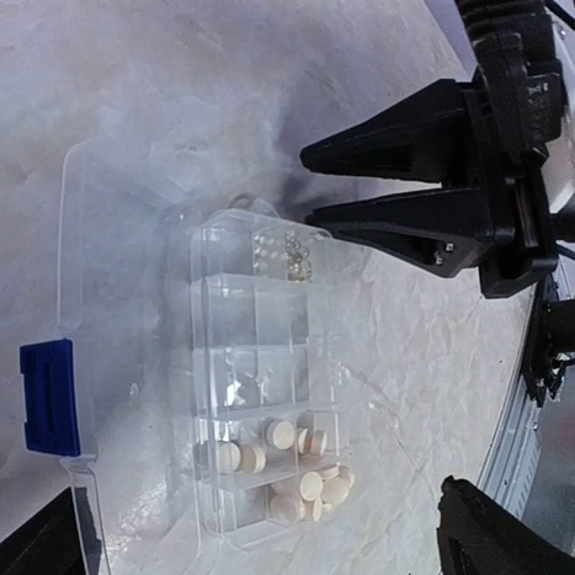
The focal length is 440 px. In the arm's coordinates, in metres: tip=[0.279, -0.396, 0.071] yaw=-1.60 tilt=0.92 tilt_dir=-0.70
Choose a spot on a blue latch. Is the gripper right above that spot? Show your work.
Blue latch: pixel (44, 421)
Where the gripper would land: (153, 472)
Gap right in the picture: about -0.047 m
Gap up in the picture: about 0.022 m
Picture right, in the arm's axes = (cos(yaw), sin(yaw)) = (cos(-1.60), sin(-1.60)) = (-0.029, -1.000)
Picture up, in the arm's axes = (-sin(yaw), cos(yaw)) = (1.000, -0.029)
Move = gap right * picture right + gap up * picture up = -0.047 * (-0.029, -1.000) + 0.022 * (1.000, -0.029) = (0.023, 0.046) m
New position = tip + move = (0.279, -0.396) + (0.023, 0.046) = (0.302, -0.350) m
Distance to move = sqrt(0.023^2 + 0.046^2) = 0.051 m
Lined up (within 0.02 m)? 0.051 >= 0.02, so no
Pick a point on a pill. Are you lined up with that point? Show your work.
Pill: pixel (280, 434)
Where the gripper would land: (153, 472)
Gap right in the picture: about 0.060 m
Gap up in the picture: about 0.010 m
Picture right, in the arm's axes = (cos(yaw), sin(yaw)) = (cos(-1.60), sin(-1.60)) = (-0.029, -1.000)
Picture up, in the arm's axes = (-sin(yaw), cos(yaw)) = (1.000, -0.029)
Move = gap right * picture right + gap up * picture up = 0.060 * (-0.029, -1.000) + 0.010 * (1.000, -0.029) = (0.008, -0.060) m
New position = tip + move = (0.279, -0.396) + (0.008, -0.060) = (0.287, -0.456) m
Distance to move = sqrt(0.008^2 + (-0.060)^2) = 0.061 m
Lined up (within 0.02 m)? 0.061 >= 0.02, so no
